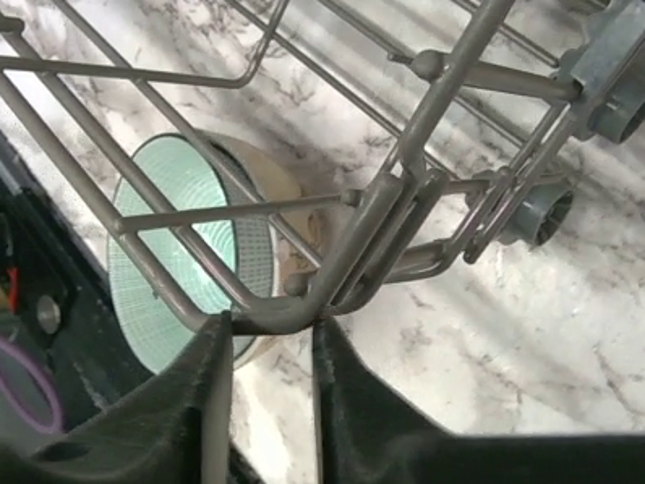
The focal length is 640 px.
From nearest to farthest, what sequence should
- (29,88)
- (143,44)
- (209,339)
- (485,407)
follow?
1. (209,339)
2. (485,407)
3. (143,44)
4. (29,88)

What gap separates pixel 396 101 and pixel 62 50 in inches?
11.19

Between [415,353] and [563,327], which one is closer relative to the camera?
[563,327]

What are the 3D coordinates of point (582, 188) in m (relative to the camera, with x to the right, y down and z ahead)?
(0.101, -0.021, 0.249)

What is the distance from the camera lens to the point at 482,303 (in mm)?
279

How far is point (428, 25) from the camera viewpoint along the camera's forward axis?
279mm

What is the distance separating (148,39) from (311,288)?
12.26 inches

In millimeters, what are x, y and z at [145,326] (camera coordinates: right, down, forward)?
(-89, 42, 317)

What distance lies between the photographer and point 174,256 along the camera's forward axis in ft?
0.910

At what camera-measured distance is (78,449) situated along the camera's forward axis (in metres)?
0.070

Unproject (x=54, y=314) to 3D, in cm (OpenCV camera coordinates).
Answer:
(-20.7, 5.6, 48.3)

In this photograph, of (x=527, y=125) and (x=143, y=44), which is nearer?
(x=527, y=125)

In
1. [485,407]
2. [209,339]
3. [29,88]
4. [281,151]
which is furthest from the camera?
[29,88]

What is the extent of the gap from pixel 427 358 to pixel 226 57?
0.198m

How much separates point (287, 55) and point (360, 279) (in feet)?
0.698

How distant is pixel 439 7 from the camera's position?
10.85 inches

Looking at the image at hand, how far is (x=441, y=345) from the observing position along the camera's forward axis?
29.3 centimetres

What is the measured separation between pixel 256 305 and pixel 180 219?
4.5 centimetres

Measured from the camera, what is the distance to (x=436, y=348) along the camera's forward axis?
11.62 inches

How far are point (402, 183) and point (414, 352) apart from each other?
0.613ft

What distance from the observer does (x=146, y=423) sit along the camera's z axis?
8.2 centimetres

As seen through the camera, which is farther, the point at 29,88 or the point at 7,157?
the point at 7,157

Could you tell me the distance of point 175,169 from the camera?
287 mm
